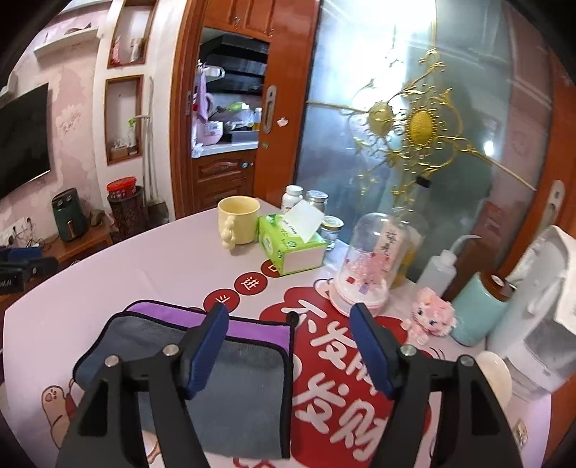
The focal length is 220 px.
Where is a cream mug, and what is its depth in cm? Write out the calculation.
Pixel: (239, 220)
Opposite edges: (217, 223), (257, 222)
Size in the image = √((257 − 217)² + (223 − 222)²) = 40 px
Real size ≈ 8.7 cm
Distance = focal length × real size ÷ size in the image = 220 × 8.7 ÷ 40 = 47.8 cm
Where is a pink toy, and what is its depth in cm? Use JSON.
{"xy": [432, 317], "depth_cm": 30.1}
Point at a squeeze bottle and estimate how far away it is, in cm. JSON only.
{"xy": [436, 266], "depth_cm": 34.8}
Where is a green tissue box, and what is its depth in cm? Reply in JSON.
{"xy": [292, 245], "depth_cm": 40.5}
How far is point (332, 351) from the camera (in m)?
0.304
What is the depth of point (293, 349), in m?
0.299
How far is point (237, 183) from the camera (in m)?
1.559
